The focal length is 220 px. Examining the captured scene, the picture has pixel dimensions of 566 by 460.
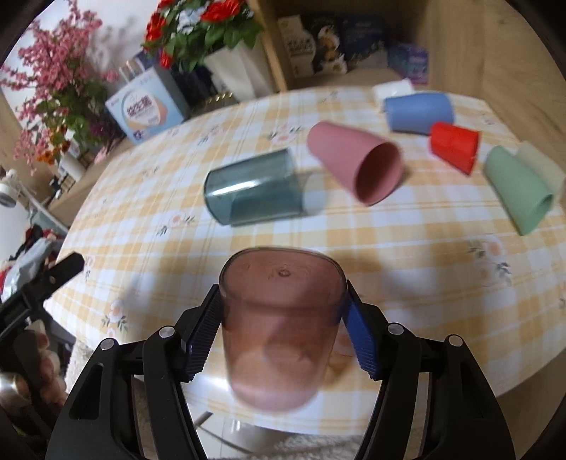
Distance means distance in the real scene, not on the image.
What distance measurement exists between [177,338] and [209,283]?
156 mm

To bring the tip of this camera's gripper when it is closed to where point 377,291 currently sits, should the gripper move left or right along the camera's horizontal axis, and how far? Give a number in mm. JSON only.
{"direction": "right", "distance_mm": 84}

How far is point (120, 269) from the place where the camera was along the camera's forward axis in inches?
10.79

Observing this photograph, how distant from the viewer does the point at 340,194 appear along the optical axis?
0.790 feet

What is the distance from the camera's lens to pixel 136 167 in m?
0.466

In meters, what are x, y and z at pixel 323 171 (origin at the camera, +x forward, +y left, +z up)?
(0.267, -0.056, 0.081)

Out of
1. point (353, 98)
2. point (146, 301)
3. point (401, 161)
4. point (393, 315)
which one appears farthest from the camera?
point (353, 98)

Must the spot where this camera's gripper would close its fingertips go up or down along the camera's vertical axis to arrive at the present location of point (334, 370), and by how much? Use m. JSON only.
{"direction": "down", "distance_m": 0.072}

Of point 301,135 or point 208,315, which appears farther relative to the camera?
point 301,135

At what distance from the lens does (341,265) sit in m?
0.196

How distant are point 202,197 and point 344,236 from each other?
0.206m

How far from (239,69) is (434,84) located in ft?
1.693

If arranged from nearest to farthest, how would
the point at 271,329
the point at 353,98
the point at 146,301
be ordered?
the point at 271,329
the point at 146,301
the point at 353,98

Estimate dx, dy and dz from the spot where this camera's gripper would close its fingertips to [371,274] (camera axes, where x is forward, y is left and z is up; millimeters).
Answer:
(53, -81, 1)

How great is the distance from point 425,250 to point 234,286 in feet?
0.593

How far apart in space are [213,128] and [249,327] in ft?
1.535

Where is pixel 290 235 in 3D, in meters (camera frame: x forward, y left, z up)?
(0.228, -0.012, -0.001)

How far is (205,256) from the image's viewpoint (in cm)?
24.2

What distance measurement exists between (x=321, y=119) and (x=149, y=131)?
64.5cm

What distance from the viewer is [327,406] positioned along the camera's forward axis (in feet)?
0.430

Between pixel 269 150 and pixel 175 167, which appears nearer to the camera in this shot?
pixel 269 150

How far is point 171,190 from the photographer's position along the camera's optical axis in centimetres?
34.0

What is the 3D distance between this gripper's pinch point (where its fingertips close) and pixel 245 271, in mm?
36

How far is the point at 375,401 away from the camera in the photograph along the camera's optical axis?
0.409ft

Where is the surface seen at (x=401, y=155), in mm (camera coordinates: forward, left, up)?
(189, -125, 81)

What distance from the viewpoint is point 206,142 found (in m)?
0.402

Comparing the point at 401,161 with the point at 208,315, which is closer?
the point at 208,315
